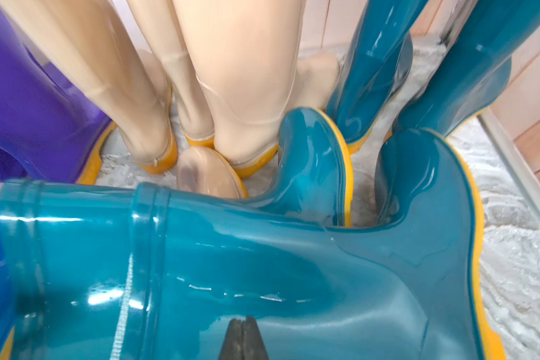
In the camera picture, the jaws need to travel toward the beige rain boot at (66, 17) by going up.
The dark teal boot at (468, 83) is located 27 cm from the end effector's fingertips.
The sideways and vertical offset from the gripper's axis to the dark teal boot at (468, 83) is 20 cm right and 8 cm up.
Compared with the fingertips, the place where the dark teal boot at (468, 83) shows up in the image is higher.
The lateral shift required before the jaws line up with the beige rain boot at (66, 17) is 13 cm left.
